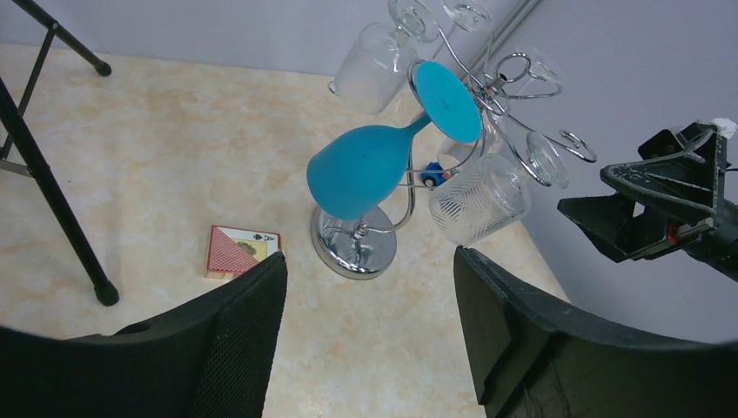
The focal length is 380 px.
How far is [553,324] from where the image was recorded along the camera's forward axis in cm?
7.5

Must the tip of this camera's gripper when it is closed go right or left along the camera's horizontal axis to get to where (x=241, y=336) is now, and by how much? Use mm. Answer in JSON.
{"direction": "left", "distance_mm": 34}

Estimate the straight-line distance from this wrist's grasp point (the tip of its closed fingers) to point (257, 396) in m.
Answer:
0.064

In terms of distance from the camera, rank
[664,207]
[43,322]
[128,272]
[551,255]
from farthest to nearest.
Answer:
1. [551,255]
2. [128,272]
3. [43,322]
4. [664,207]

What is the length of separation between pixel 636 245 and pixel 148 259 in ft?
1.715

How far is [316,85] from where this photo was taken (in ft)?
2.518

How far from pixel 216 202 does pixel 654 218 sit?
511mm

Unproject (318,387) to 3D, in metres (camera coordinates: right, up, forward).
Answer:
(-0.070, -0.221, 0.463)

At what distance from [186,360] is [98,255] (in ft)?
1.484

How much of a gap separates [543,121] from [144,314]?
0.851 meters

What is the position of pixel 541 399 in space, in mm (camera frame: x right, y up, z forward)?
(33, -38, 74)

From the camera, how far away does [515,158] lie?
1.044ft

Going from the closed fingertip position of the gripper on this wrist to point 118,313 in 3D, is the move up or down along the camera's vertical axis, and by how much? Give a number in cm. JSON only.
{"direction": "down", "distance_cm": 9.4}

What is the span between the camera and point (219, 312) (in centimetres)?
8.5

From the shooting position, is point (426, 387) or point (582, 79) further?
point (582, 79)

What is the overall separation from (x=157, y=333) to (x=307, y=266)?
483 millimetres

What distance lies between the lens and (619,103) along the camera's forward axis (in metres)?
0.741

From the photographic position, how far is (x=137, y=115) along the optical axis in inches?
21.09

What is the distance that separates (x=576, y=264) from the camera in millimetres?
847

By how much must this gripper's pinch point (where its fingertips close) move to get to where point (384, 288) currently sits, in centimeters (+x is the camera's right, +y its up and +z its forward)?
(1.4, -10.5, 43.8)

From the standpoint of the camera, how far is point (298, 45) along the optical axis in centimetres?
70.7

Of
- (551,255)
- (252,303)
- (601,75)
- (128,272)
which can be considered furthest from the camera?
(551,255)

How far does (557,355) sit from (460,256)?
0.072 meters

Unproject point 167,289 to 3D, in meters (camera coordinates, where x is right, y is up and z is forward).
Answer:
(-0.244, -0.094, 0.438)

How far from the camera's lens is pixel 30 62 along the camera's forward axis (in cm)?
50.1

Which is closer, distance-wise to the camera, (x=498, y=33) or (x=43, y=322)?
(x=43, y=322)

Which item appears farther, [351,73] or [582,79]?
[582,79]
